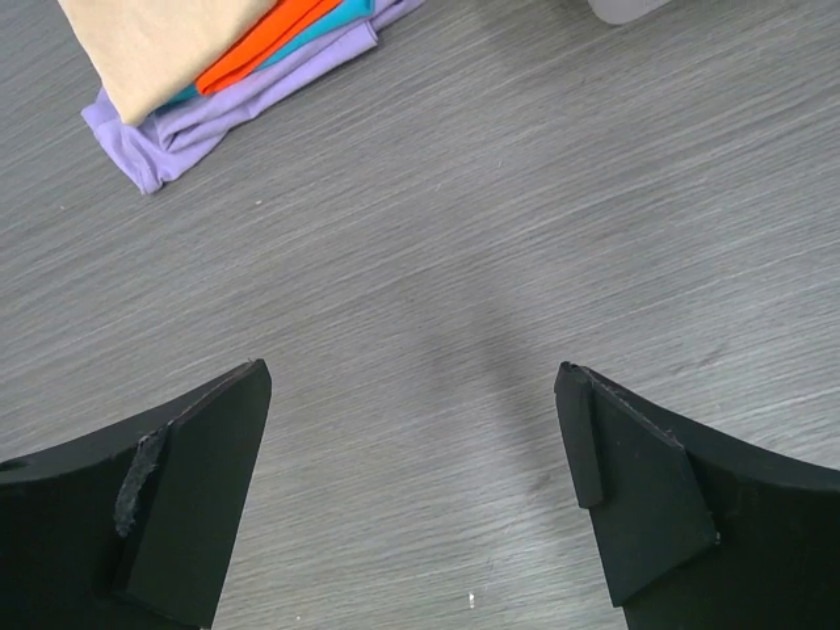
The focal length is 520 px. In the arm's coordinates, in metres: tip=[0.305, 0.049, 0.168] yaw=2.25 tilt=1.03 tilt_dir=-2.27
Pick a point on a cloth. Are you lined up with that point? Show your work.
Cloth: pixel (147, 46)
Spot straight below the gripper: (495, 378)
Error right in the image ≈ -0.200 m
Error up in the image ≈ 0.200 m
Image right, in the arm's axes = (cos(yaw), sin(yaw)) = (cos(2.25), sin(2.25)) = (-0.628, 0.778)
Image up, in the arm's axes = (-sin(yaw), cos(yaw)) = (-0.778, -0.628)
Move = error right × image right + error up × image up = -0.200 × (-0.628, 0.778) + 0.200 × (-0.778, -0.628) = (-0.030, -0.281) m
Target = tip + move = (0.305, 0.049) + (-0.030, -0.281) = (0.275, -0.232) m
Length of the move = √((-0.030)² + (-0.281)²) = 0.283 m
Lined up (within 0.02 m)? 0.283 ≥ 0.02, so no
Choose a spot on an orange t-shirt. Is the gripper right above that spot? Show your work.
Orange t-shirt: pixel (284, 29)
Spot straight below the gripper: (495, 378)
Error right in the image ≈ -0.117 m
Error up in the image ≈ 0.208 m
Image right, in the arm's axes = (cos(yaw), sin(yaw)) = (cos(2.25), sin(2.25)) = (-0.628, 0.778)
Image up, in the arm's axes = (-sin(yaw), cos(yaw)) = (-0.778, -0.628)
Move = error right × image right + error up × image up = -0.117 × (-0.628, 0.778) + 0.208 × (-0.778, -0.628) = (-0.088, -0.222) m
Target = tip + move = (0.305, 0.049) + (-0.088, -0.222) = (0.217, -0.173) m
Length of the move = √((-0.088)² + (-0.222)²) = 0.239 m
Lined up (within 0.02 m)? 0.239 ≥ 0.02, so no
